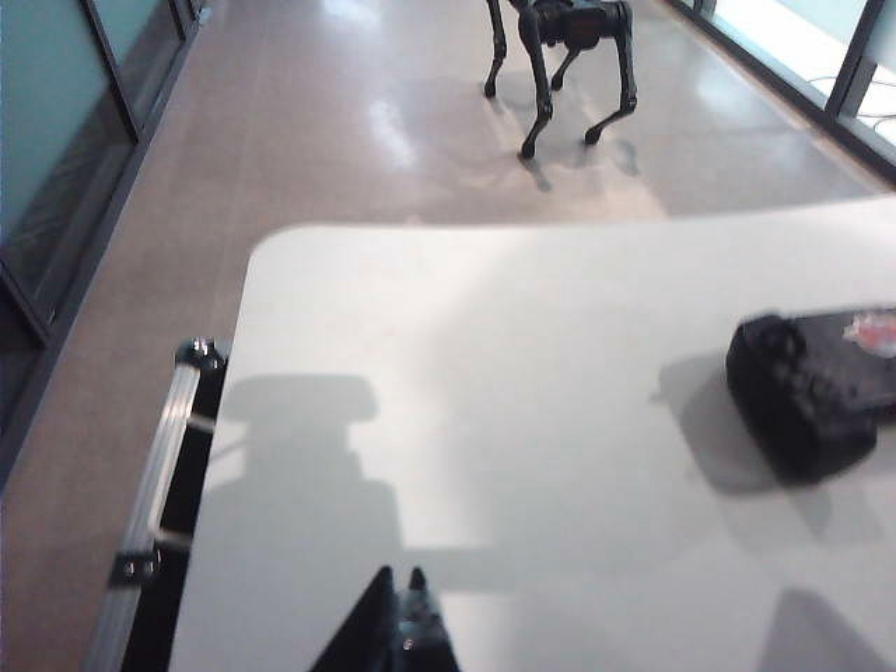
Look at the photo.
### From the wrist camera, does the pinkish sticker show up left or right of the gripper? Tell me briefly.
Easy: right.

### How deep is the pinkish sticker relative to the fingertips, in the gripper's pointing direction? Tell me briefly.
29.4 cm or so.

